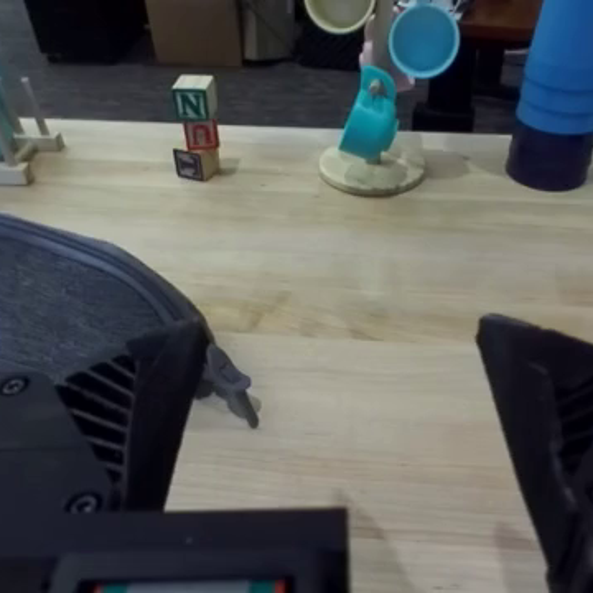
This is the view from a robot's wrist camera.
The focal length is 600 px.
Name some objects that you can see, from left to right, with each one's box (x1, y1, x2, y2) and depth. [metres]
- cardboard box: [145, 0, 242, 66], 3.075 m
- wooden letter block: [171, 74, 217, 122], 0.509 m
- wooden letter block: [175, 148, 219, 181], 0.552 m
- wooden letter block: [183, 120, 219, 150], 0.535 m
- mug rack: [305, 0, 469, 196], 0.567 m
- blue mug: [339, 66, 399, 160], 0.486 m
- blue mug: [389, 0, 460, 79], 0.480 m

